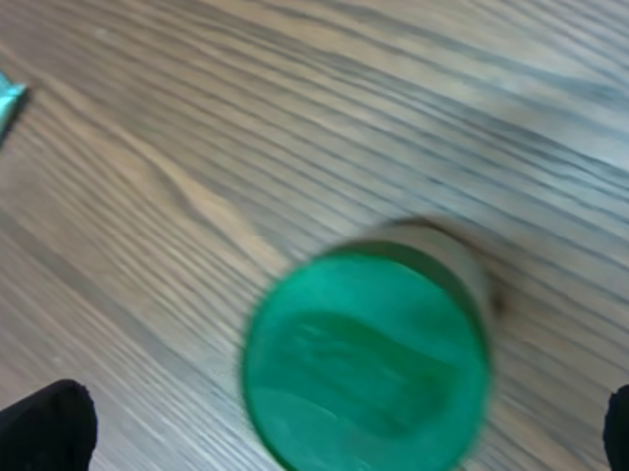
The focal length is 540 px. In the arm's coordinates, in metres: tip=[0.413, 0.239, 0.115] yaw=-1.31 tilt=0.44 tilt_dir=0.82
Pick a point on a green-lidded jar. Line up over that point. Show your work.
Green-lidded jar: at (367, 361)
Going straight down, the gripper lands at: (389, 347)
Gap right in the image ≈ -0.005 m
Gap up in the image ≈ -0.004 m
Image right, in the arm's axes = (cos(yaw), sin(yaw)) = (cos(-1.31), sin(-1.31)) = (0.258, -0.966)
Image up, in the arm's axes = (-sin(yaw), cos(yaw)) = (0.966, 0.258)
Move = gap right * image right + gap up * image up = -0.005 * (0.258, -0.966) + (-0.004) * (0.966, 0.258) = (-0.005, 0.004) m
Goal = tip + move = (0.413, 0.239) + (-0.005, 0.004) = (0.408, 0.243) m
Length of the move = sqrt((-0.005)^2 + 0.004^2) = 0.006 m
Lined up before moving (within 0.02 m)? 0.006 < 0.02, so yes
